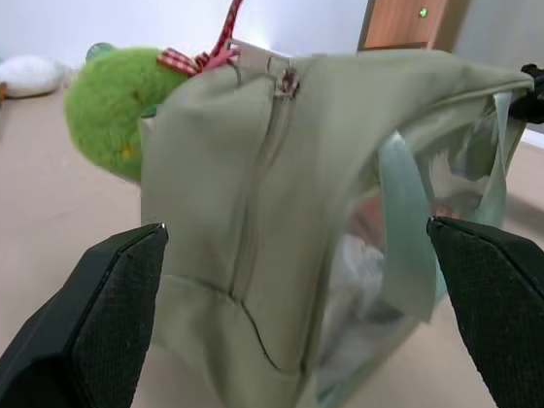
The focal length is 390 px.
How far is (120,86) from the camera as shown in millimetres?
149

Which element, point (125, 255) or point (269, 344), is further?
point (269, 344)

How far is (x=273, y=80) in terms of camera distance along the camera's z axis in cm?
13.0

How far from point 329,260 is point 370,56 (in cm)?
7.4

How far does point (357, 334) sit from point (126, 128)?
129mm

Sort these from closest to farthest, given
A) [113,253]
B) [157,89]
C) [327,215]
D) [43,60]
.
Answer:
1. [113,253]
2. [327,215]
3. [157,89]
4. [43,60]

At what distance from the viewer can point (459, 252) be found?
3.54 inches

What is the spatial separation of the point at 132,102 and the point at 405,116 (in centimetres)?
10.3

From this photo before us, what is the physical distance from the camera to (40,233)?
0.891ft

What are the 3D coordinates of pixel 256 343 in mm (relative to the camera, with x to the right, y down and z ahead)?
(-5, 50, 136)

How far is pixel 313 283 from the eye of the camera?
0.387 feet

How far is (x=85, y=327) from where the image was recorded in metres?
0.060

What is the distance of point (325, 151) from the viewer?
0.386ft

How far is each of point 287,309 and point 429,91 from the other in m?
0.094

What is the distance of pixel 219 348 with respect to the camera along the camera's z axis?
0.481 ft

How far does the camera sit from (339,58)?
13.4 cm

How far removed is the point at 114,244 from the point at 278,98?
72mm

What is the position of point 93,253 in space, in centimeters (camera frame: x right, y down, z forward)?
(-3.7, 1.0, 7.8)

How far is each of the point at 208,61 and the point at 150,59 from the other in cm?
2.3

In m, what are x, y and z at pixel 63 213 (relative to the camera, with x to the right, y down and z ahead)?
(-0.162, 0.007, 0.295)

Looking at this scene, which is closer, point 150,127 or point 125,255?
point 125,255

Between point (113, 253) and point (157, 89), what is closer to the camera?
point (113, 253)

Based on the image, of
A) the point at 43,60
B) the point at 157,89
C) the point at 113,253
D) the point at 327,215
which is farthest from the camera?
the point at 43,60
